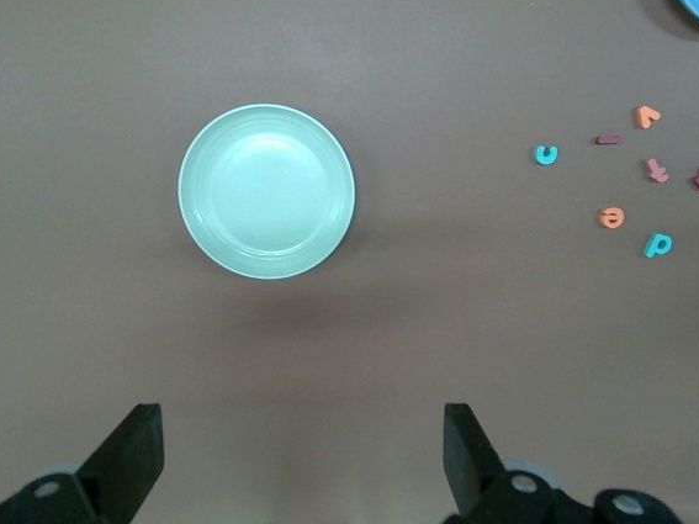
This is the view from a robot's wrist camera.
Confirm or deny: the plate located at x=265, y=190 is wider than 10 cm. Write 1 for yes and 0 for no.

1

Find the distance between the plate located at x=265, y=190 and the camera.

22.0 in

